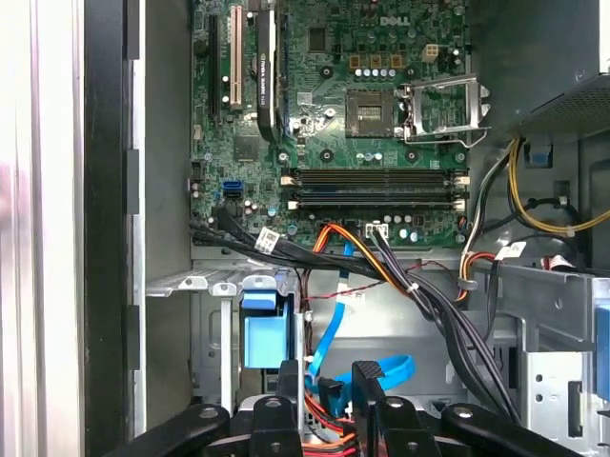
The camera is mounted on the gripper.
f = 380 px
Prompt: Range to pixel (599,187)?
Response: From where the picture was taken, pixel (599,187) is about 322 millimetres away.

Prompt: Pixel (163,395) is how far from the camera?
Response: The camera depth at pixel (163,395) is 266 millimetres.

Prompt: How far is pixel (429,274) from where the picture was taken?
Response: The distance between the lens and pixel (429,274) is 344 millimetres.

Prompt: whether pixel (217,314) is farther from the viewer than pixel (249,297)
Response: Yep.

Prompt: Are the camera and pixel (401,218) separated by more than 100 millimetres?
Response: Yep.

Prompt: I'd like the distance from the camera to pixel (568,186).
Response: Pixel (568,186) has a depth from the camera of 343 millimetres.

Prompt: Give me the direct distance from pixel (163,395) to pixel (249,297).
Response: The actual distance between pixel (163,395) and pixel (249,297) is close to 134 millimetres.

